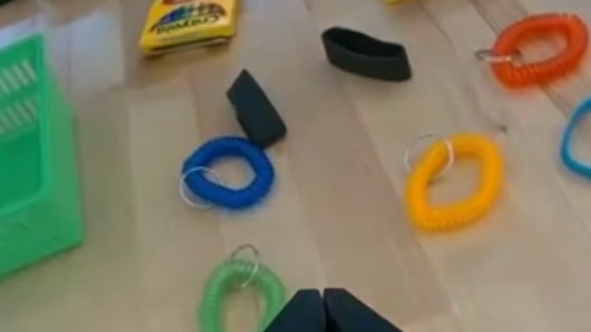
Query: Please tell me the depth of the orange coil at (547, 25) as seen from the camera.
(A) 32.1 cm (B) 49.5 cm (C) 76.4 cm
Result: (A)
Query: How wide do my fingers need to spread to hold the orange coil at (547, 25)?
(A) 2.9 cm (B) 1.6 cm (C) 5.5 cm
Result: (C)
